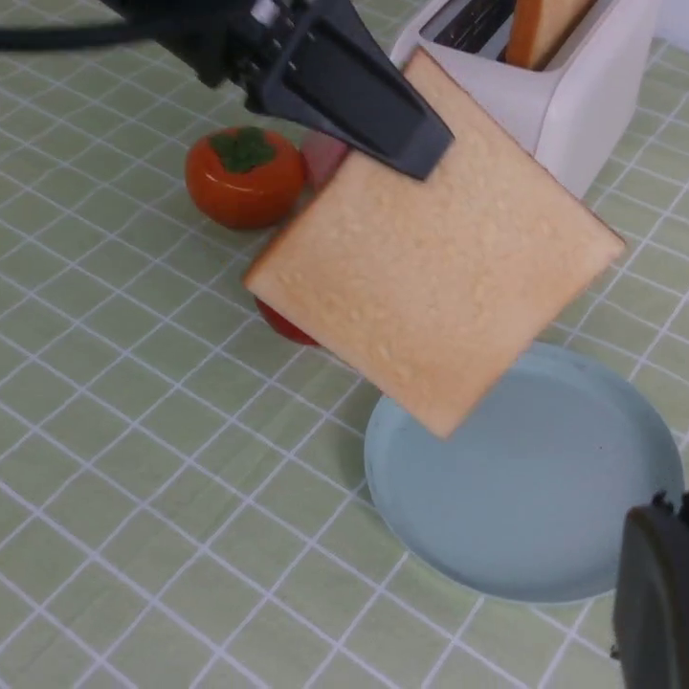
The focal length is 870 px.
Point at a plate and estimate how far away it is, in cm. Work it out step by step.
Pixel: (503, 499)
Opposite edges: (392, 530), (670, 432)
Size in the image = √((670 - 392)² + (530 - 432)²) = 295 px
Real size ≈ 18.2 cm
Distance from the camera = focal length × real size / size in the image = 870 × 18.2 / 295 = 53.7 cm
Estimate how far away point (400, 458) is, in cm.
54.4
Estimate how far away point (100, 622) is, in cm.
47.9
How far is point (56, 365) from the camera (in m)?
0.604
